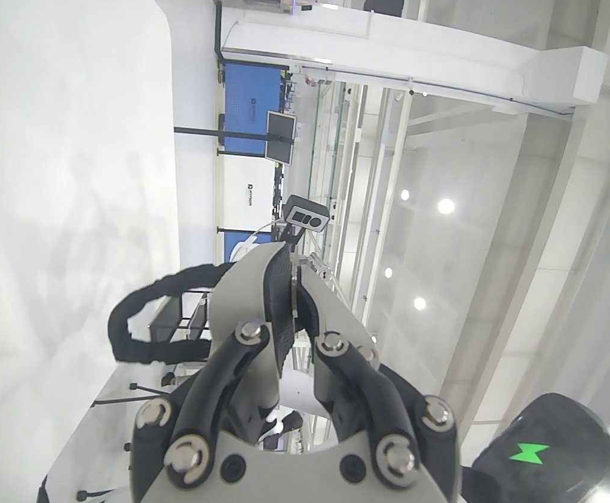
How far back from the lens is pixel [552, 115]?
Looks like 314.7 centimetres.

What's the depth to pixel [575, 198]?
Around 301.5 centimetres.

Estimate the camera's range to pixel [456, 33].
It's roughly 324.9 centimetres from the lens.

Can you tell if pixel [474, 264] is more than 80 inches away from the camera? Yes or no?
Yes.

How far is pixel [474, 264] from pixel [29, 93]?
Close to 456.2 centimetres.

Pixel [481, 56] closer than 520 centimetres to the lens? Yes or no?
Yes.

